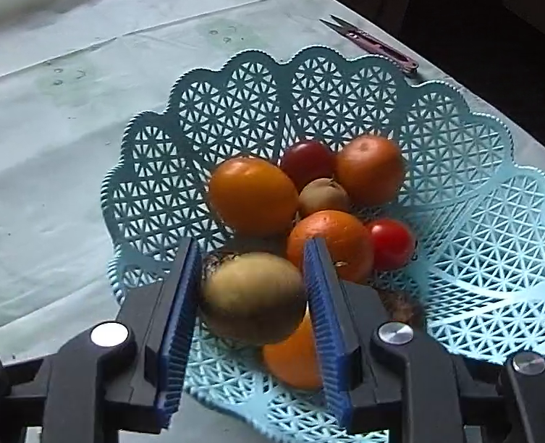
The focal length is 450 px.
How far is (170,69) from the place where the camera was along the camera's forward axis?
0.304 metres

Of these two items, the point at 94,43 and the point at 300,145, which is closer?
the point at 300,145

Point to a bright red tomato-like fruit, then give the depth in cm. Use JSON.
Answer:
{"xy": [390, 243], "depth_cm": 21.0}

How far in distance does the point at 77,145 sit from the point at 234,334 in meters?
0.190

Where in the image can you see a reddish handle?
(372, 46)

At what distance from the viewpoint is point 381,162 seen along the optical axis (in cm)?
22.8

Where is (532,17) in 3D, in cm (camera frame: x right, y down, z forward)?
(143.8, -102.6, 193.1)

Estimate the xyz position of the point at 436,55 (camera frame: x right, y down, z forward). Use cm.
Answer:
(67.6, -64.9, 163.4)

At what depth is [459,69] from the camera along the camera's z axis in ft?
5.299

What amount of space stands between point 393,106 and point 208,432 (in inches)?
8.06

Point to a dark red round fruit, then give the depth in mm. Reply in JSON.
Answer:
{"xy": [307, 163], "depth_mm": 235}

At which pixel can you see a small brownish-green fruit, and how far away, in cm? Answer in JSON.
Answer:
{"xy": [325, 198], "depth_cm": 21.7}

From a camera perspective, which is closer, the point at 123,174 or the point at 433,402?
the point at 433,402

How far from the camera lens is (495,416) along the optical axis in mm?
71

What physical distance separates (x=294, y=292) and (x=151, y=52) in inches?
10.48

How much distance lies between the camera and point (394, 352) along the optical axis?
0.079 m

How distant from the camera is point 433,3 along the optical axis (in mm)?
1473

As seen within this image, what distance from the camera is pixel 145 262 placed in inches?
6.76

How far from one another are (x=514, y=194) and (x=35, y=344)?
25.1 cm

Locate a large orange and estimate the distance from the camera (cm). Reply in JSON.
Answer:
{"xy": [254, 196], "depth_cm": 20.7}

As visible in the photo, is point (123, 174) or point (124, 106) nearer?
point (123, 174)

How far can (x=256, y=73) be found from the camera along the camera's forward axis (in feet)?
0.787
